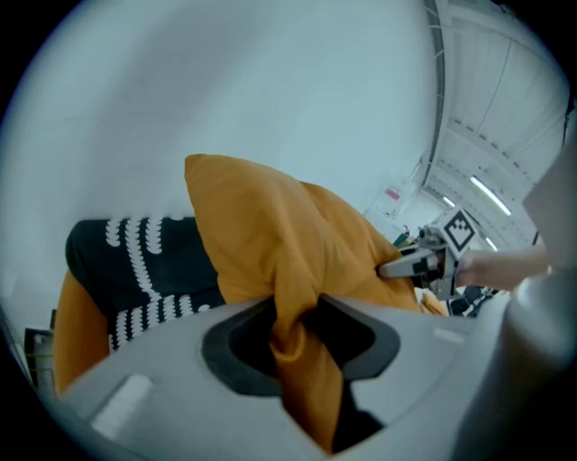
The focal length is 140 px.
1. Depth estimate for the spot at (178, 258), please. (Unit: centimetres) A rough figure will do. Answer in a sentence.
The spot at (178, 258) sits 44 centimetres from the camera.
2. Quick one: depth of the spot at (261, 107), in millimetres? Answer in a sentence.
The camera sees the spot at (261, 107) at a depth of 365 millimetres.
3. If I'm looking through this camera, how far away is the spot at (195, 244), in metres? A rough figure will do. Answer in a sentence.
In camera coordinates, the spot at (195, 244) has a depth of 0.48 metres.
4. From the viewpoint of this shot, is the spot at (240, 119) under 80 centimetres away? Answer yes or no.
yes
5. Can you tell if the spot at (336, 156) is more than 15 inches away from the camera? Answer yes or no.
yes
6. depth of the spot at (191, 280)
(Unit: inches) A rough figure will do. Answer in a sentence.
The range from the camera to the spot at (191, 280) is 19 inches.
